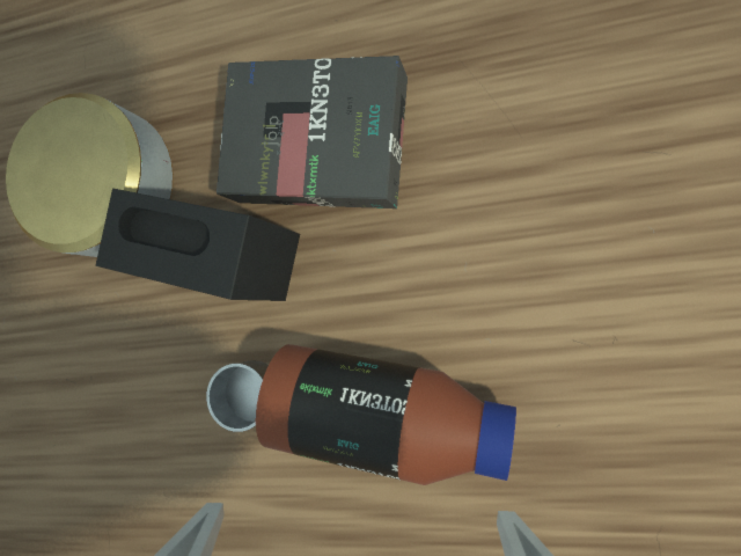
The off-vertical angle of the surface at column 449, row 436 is 61 degrees.
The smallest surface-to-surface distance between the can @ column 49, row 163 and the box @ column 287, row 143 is 4.0 cm.
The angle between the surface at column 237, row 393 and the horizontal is 0 degrees.
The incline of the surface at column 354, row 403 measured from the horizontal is 20 degrees.
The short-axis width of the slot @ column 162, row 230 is 1.6 cm.
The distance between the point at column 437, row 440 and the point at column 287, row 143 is 15.1 cm.
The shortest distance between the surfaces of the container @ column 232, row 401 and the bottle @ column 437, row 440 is 0.9 cm.
